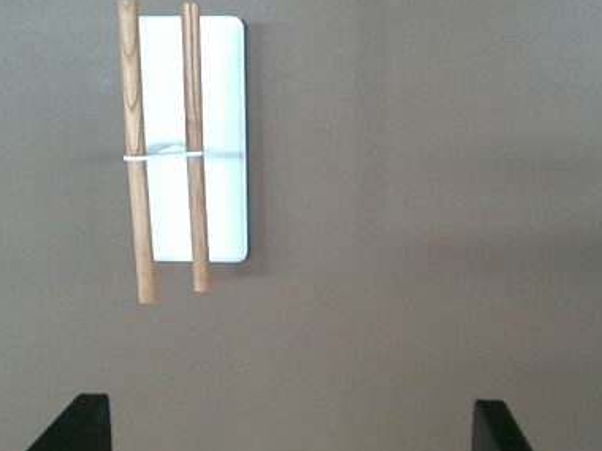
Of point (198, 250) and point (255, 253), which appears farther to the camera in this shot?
point (255, 253)

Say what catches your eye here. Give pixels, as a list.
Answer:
- rack (179, 146)

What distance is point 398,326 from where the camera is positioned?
634 millimetres

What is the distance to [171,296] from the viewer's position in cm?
64.7

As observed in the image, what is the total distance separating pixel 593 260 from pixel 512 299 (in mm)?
89

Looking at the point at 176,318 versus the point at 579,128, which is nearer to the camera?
the point at 579,128

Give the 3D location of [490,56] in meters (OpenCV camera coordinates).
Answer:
(0.180, -0.161, 0.567)

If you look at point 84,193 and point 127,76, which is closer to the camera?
point 127,76

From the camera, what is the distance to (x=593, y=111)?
570 mm

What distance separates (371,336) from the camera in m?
0.639

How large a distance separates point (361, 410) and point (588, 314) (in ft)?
0.839

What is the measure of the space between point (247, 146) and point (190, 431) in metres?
0.318

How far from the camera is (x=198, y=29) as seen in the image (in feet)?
1.605

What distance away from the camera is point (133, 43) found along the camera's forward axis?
46.9cm

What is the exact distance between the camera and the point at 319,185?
608mm

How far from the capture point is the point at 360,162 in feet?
1.968

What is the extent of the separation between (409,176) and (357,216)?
2.56 inches

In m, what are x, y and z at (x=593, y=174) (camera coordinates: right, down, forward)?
(0.286, -0.050, 0.584)
